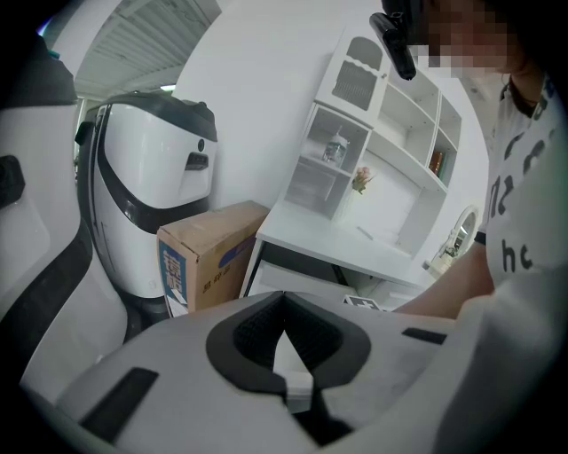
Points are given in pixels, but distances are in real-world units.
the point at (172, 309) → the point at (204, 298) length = 20.7 cm
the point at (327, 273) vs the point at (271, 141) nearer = The point at (327, 273)
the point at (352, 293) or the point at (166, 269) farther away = The point at (352, 293)
